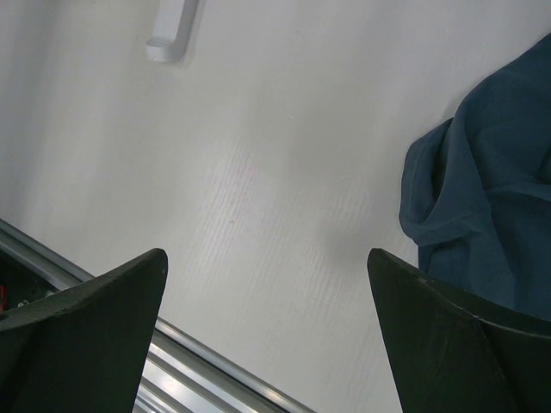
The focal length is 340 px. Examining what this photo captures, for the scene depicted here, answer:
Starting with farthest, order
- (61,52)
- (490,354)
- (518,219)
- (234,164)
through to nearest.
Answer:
(61,52) → (234,164) → (518,219) → (490,354)

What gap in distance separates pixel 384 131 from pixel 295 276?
0.146m

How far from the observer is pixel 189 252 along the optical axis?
1.123 ft

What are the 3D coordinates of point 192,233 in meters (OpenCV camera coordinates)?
(-0.084, 0.025, 0.342)

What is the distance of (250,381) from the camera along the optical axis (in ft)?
1.039

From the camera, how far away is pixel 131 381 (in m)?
0.112

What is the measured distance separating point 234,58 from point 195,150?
9.8 centimetres

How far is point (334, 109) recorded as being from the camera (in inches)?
11.54

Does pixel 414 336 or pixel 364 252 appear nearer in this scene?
pixel 414 336

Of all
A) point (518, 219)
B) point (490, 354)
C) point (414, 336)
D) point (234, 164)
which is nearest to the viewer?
point (490, 354)

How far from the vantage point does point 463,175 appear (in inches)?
8.33

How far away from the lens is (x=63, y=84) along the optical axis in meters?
0.414

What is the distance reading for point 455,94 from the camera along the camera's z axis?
259mm

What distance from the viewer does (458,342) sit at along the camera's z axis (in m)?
0.078

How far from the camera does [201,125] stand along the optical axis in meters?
0.341

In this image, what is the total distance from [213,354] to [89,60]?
1.203 feet

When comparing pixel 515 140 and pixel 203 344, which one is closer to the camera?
pixel 515 140

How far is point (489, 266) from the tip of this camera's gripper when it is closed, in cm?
15.3

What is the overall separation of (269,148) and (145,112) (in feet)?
0.508

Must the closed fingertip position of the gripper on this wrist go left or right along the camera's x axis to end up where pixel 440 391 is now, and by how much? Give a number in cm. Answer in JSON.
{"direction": "right", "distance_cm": 4.7}

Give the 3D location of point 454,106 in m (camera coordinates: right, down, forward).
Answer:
(0.139, -0.080, 0.259)

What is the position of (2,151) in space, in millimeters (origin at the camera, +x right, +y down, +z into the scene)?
(-372, -80, 454)

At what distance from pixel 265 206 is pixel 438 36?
19.9 cm

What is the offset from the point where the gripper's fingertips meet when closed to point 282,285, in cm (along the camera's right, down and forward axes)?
(1.0, 4.9, 15.7)

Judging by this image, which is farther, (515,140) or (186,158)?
(186,158)

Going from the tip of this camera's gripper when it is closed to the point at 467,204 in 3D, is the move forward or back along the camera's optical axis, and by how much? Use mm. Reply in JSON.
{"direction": "forward", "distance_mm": 57}

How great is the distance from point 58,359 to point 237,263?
0.250m
